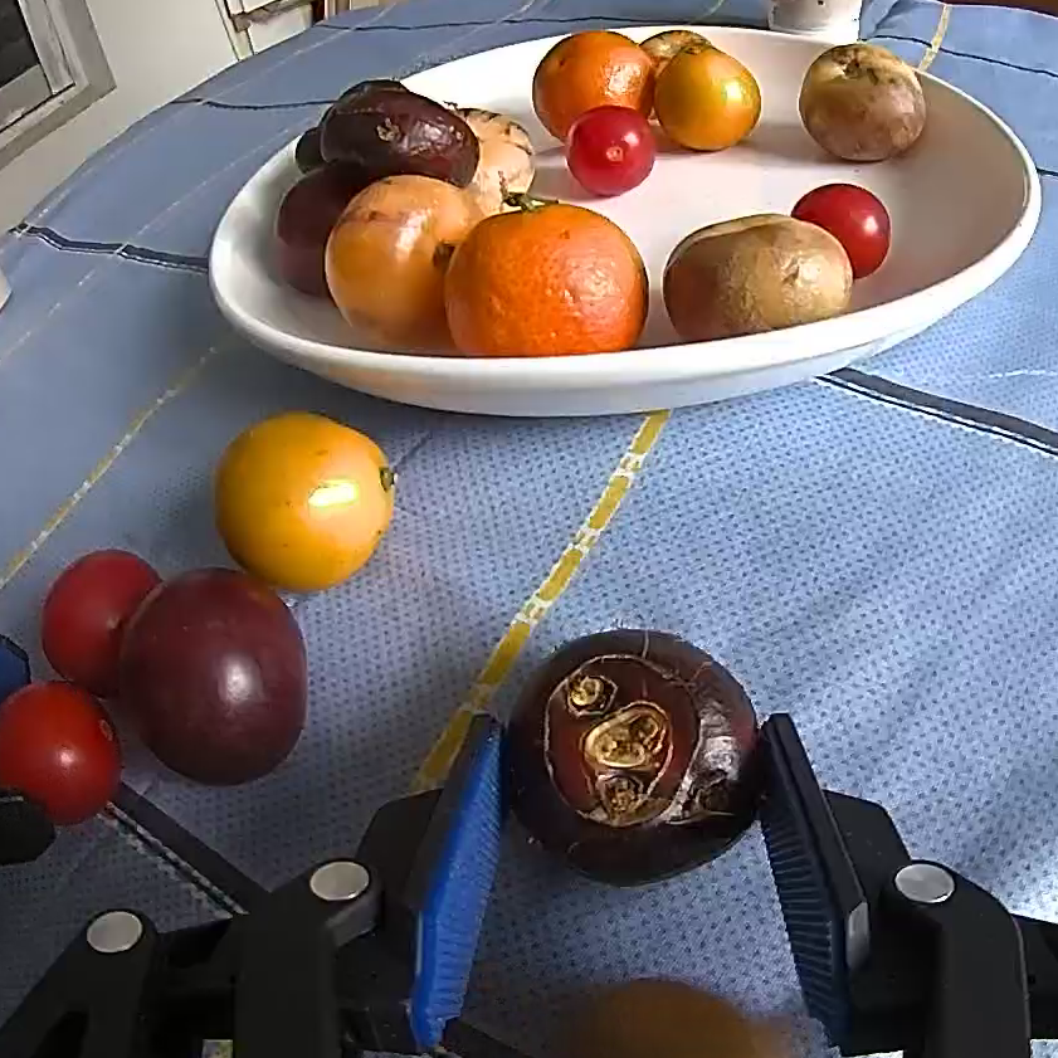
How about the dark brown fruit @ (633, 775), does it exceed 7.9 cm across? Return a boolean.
False
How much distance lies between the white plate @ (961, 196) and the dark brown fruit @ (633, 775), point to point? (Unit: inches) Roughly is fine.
8 in.
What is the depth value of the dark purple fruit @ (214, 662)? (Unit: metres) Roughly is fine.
0.12 m.
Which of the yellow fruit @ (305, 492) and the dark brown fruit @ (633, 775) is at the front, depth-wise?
The dark brown fruit.
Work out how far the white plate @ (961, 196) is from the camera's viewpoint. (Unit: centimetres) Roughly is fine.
21 cm.
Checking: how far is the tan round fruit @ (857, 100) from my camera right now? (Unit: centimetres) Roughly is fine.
22 cm.
